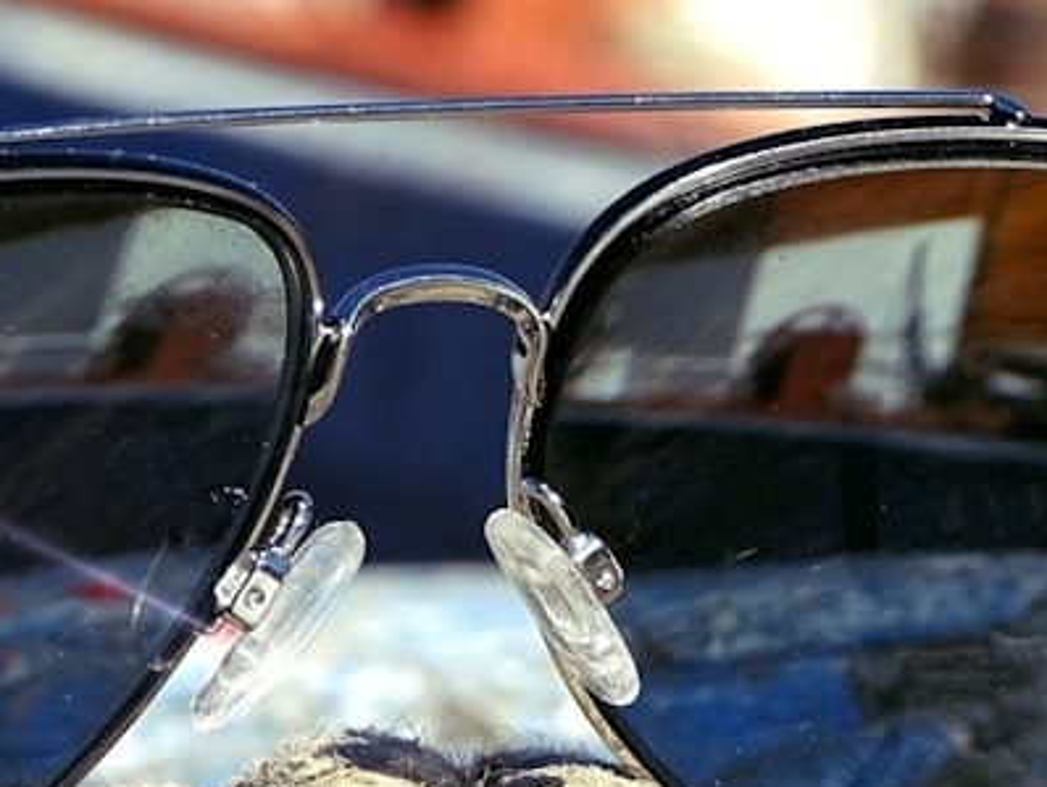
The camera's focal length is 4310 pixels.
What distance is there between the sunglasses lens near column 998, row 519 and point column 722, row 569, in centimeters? Looks like 2.1 centimeters.
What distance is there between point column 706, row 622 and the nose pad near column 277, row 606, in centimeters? Looks like 3.1 centimeters.
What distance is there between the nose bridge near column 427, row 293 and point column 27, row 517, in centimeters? Looks like 3.0 centimeters.
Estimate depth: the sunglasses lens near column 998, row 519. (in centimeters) About 28.9 centimeters from the camera.
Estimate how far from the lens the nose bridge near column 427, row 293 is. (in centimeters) It's roughly 27.2 centimeters from the lens.
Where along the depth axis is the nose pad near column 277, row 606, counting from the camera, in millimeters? Looks like 265 millimeters.
